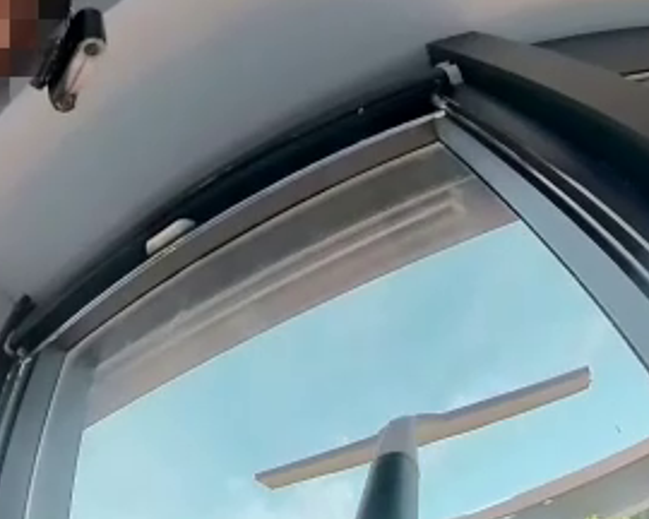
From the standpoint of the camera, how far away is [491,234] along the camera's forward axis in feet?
1.191

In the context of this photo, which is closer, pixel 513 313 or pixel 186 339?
pixel 513 313

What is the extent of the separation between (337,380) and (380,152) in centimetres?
28.9

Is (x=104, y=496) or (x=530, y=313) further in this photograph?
(x=104, y=496)

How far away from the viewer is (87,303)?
0.497 m

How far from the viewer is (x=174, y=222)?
1.510 feet

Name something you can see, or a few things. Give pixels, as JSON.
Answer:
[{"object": "squeegee", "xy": [378, 510]}]

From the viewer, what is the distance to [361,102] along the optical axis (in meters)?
0.445

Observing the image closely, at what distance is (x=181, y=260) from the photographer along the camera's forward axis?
51.1cm

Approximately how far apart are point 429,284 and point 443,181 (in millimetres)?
151

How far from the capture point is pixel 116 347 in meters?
0.553

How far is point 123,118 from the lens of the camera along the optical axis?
50.5 cm

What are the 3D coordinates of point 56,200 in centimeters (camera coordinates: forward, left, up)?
(54.1, 40.6, 11.6)

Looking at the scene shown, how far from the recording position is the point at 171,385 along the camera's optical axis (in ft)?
1.523

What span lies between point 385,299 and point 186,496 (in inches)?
12.24

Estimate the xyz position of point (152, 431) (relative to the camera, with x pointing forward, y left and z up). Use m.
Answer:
(0.431, 0.234, -0.208)

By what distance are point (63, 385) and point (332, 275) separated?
1.564 feet
